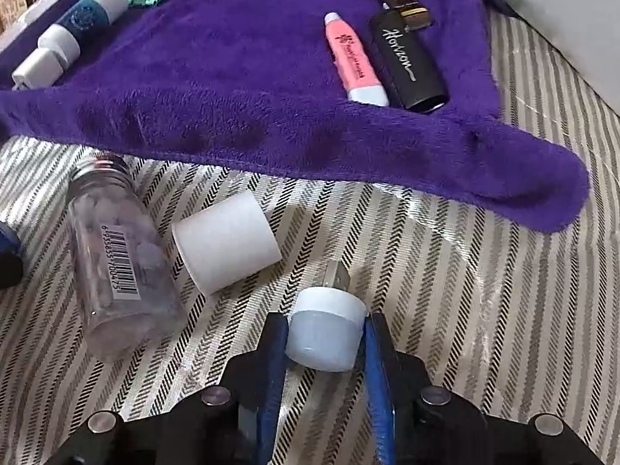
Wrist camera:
Input: Suppose the pink pen-shaped tube is moved to where the paper roll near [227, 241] now sits. Which way does it go in the image, left or right?
Output: Left
Input: If something were placed exactly halfway between the pink pen-shaped tube and the paper roll, would it appear to the right of the pink pen-shaped tube?
Output: No
Input: If the picture loses rows of pixels from its bottom, does the paper roll outlast the pink pen-shaped tube?
Output: No
